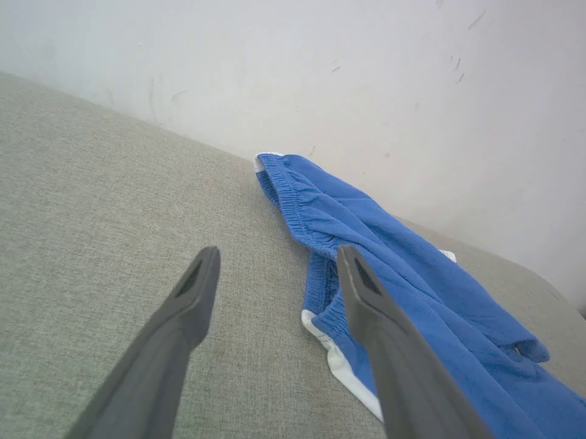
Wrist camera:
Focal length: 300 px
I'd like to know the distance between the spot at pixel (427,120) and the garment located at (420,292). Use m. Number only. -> 0.370
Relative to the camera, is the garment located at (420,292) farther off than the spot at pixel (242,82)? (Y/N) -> N
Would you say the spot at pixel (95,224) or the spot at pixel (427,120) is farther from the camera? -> spot at pixel (427,120)
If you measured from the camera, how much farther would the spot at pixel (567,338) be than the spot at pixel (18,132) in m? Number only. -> 0.157
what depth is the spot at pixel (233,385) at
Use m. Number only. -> 0.155
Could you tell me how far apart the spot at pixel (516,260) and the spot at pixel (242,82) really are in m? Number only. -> 0.754
